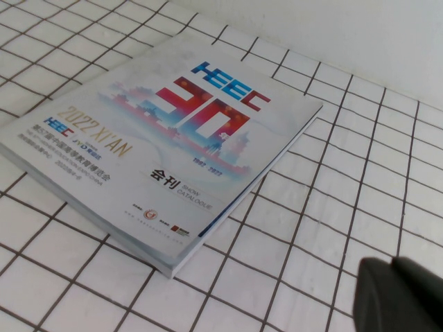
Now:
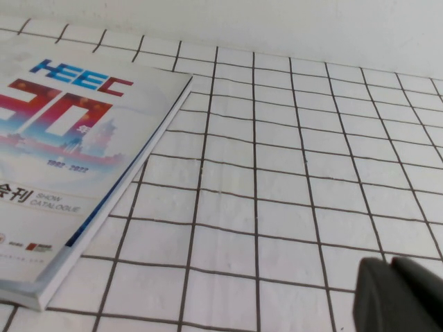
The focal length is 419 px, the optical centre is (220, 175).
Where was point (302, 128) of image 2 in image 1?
[410, 179]
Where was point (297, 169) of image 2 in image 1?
[393, 219]
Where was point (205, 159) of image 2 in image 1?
[314, 188]
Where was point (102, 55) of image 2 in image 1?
[250, 66]
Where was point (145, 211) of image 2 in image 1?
[256, 221]
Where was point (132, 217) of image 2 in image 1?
[244, 223]
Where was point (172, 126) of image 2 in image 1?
[293, 148]
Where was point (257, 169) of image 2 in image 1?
[357, 209]
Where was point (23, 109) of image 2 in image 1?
[182, 106]
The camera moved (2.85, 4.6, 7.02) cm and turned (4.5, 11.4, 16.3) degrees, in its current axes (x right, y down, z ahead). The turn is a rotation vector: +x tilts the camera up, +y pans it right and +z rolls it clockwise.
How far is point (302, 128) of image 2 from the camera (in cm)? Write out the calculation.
Match in image 1: (410, 179)
Lens distortion: small
With the camera's turn undone = (410, 179) rotated by (-4.5, -11.4, -16.3) degrees = (316, 172)
Disparity in y = 172 - 128 = 44 px
Pixels from centre = 172 - 175 = -3 px
Depth = (focal length * move down - pixels from centre * move ahead) / disparity = (419 * 4.6 - (-3) * 7.02) / 44 = (1927.4 - (-21.06)) / 44 = 1948.46 / 44 = 44.3 cm
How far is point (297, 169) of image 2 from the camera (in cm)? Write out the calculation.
Match in image 1: (393, 219)
Lens distortion: small
With the camera's turn undone = (393, 219) rotated by (-4.5, -11.4, -16.3) degrees = (313, 212)
Disparity in y = 212 - 169 = 43 px
Pixels from centre = 212 - 175 = 37 px
Depth = (focal length * move down - pixels from centre * move ahead) / disparity = (419 * 4.6 - 37 * 7.02) / 43 = (1927.4 - 259.74) / 43 = 1667.66 / 43 = 38.8 cm
